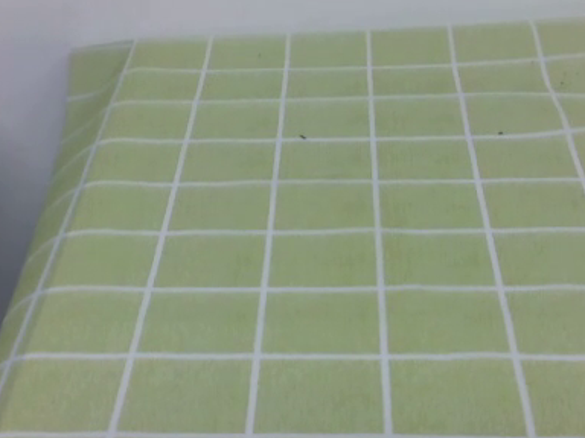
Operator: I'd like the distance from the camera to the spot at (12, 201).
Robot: 70.0 centimeters.
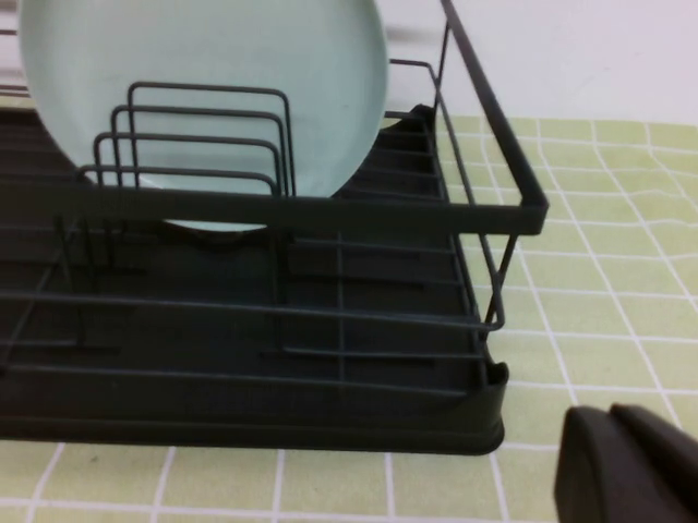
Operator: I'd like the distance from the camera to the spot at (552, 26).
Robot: 59.4 centimeters.
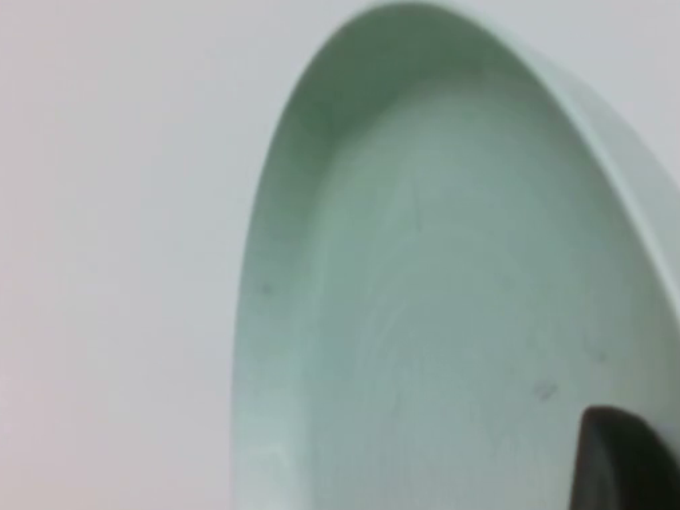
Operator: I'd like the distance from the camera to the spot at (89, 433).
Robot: 61.8 centimeters.
